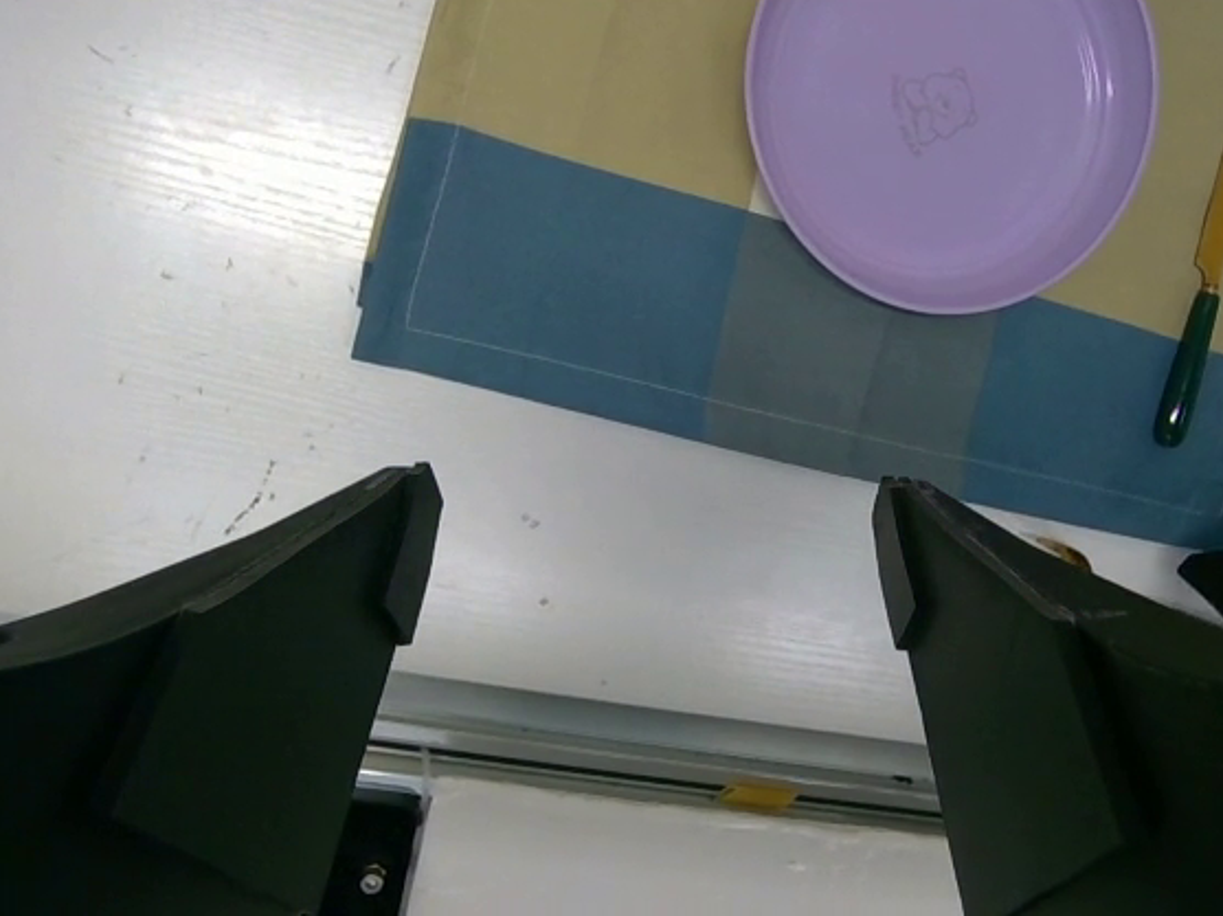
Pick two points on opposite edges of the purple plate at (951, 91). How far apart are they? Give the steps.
Actual size ≈ 19.6 cm
Edges: (747, 87), (1156, 87)
Size in pixels = 1156 - 747 = 409 px
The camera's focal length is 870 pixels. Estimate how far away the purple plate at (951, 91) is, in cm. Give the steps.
Distance = focal length × actual size / size in pixels = 870 × 19.6 / 409 = 41.7 cm
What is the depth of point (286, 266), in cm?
37.5
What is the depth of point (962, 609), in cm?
11.2
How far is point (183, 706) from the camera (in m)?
0.082
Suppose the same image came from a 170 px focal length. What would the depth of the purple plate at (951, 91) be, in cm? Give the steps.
Distance = focal length × actual size / size in pixels = 170 × 19.6 / 409 = 8.1 cm
